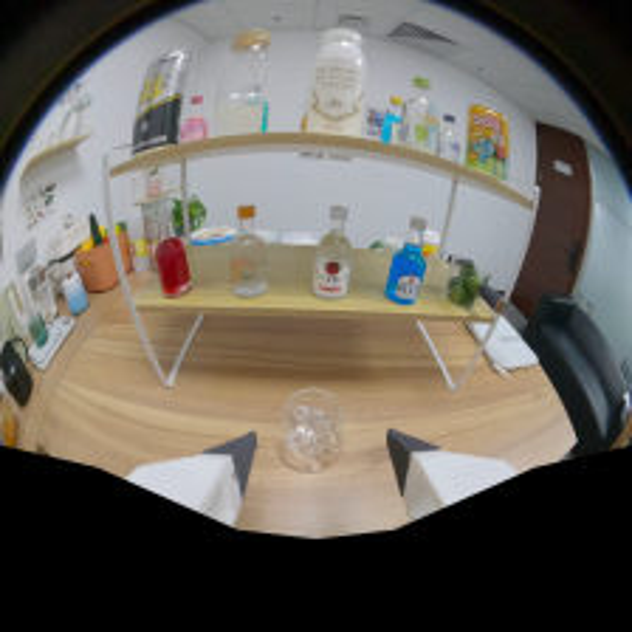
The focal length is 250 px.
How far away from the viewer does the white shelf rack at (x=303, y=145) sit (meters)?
~0.172 m

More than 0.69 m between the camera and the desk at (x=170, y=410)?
No

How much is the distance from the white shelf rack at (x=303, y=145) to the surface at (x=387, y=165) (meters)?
~1.983 m

